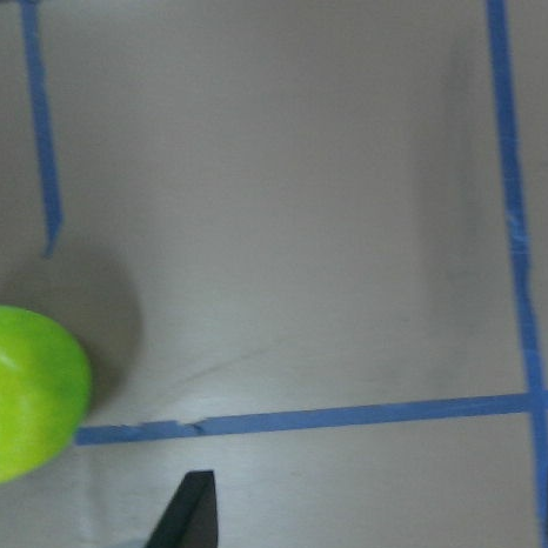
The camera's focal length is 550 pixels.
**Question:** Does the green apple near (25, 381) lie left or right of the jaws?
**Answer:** Left.

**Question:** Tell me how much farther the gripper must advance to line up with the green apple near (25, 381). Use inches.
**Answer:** 3.2 inches.

